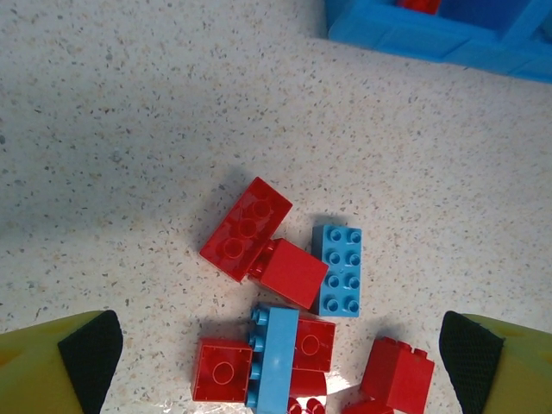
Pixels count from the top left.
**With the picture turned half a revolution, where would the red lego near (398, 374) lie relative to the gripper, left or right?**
left

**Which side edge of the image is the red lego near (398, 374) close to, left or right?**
right

